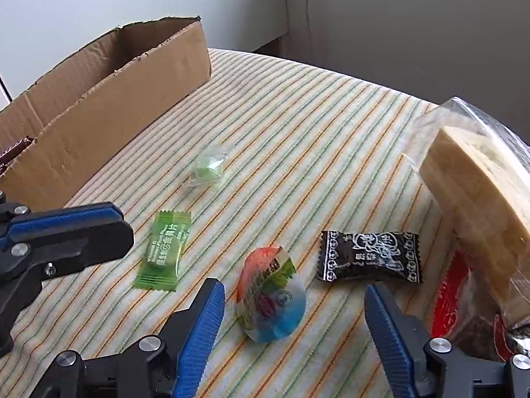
Q1. How far does the black candy packet at (347, 255) lie from the point of view of this shot?
A1. 13.9 cm or so.

Q2. How far does the red-edged snack bag at (465, 316) lie from the point of view of this shot?
A2. 10.2 cm or so.

Q3. Measure the width of the black candy packet at (347, 255) from the image.
A3. Probably around 2.2 cm.

